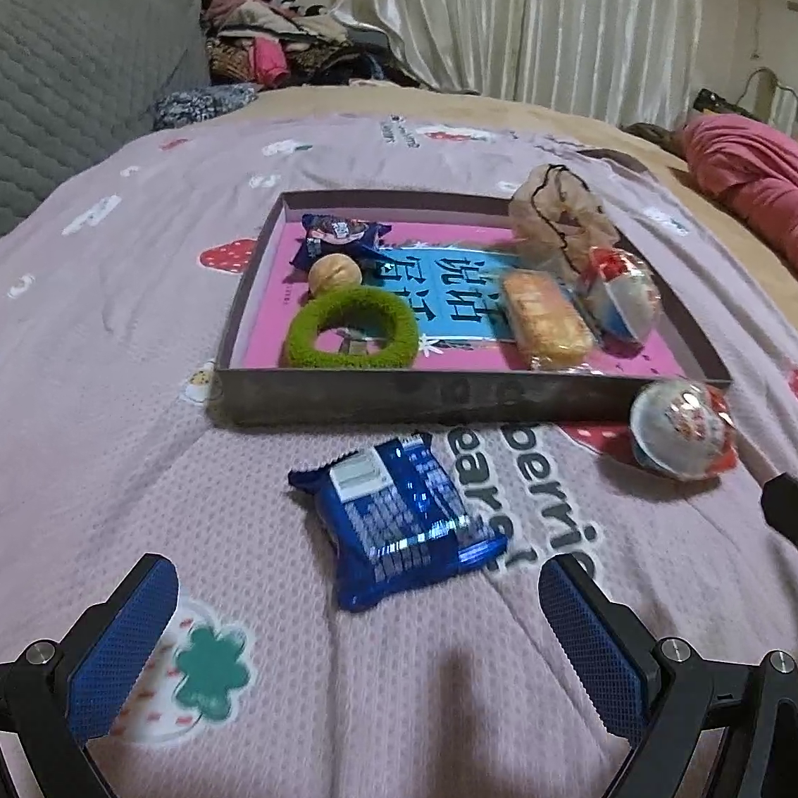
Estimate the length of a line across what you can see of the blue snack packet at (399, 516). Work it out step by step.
Actual size ~ 5.9 cm
Edges: (374, 447), (425, 586)
Apparent size = sqrt((425 - 374)**2 + (586 - 447)**2) = 148 px
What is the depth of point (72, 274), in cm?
30.2
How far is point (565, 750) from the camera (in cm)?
10.8
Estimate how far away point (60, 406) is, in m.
0.21
